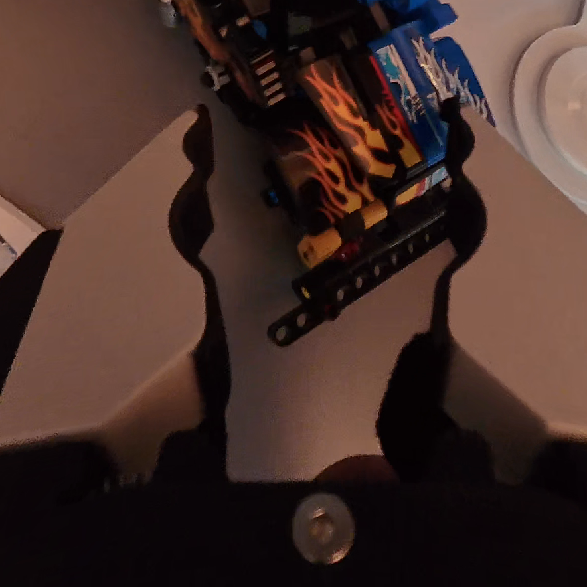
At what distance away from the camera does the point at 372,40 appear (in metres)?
0.134

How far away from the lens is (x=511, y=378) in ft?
0.230

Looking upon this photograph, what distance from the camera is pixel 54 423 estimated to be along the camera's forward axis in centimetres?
6.9

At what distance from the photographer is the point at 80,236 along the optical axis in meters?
0.091

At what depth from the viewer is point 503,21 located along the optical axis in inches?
8.43

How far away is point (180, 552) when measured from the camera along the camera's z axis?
0.056m

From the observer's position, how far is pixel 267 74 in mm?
129

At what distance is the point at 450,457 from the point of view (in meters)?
0.064
